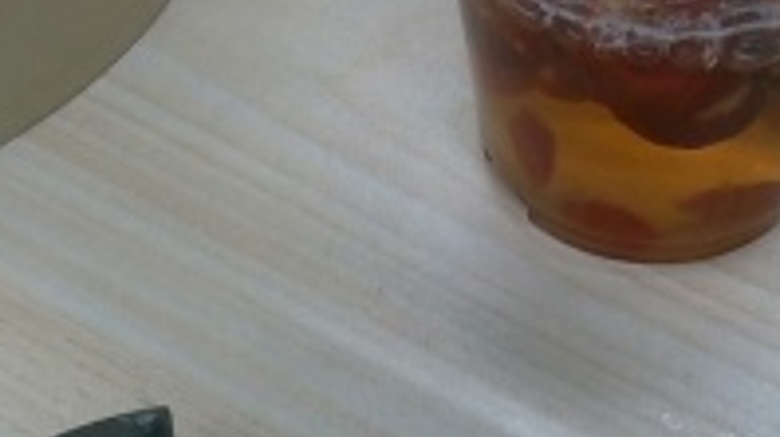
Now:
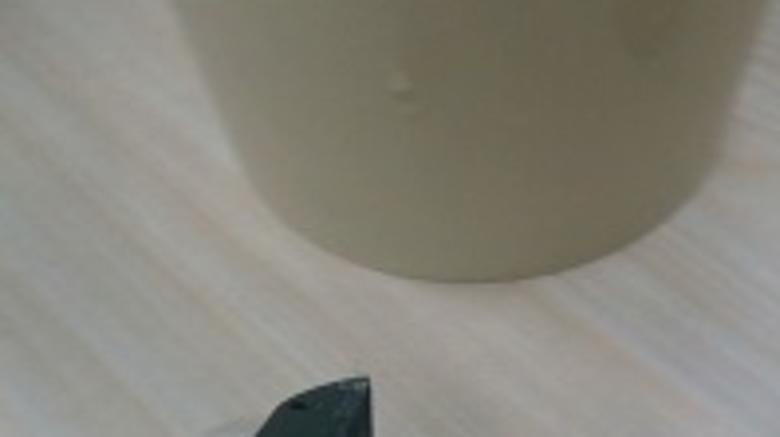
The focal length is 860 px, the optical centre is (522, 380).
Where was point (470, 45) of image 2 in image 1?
out of view
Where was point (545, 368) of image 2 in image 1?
out of view
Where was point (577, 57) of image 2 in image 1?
out of view
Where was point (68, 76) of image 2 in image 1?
out of view
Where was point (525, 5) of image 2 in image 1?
out of view
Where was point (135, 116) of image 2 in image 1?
out of view
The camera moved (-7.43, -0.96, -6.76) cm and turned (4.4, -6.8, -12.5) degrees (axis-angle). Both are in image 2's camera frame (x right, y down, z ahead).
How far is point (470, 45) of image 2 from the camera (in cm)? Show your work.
Match in image 1: out of view, so can't triangulate
Depth ≈ 15.0 cm
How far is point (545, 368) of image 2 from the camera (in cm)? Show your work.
Match in image 1: out of view, so can't triangulate
Depth ≈ 19.0 cm
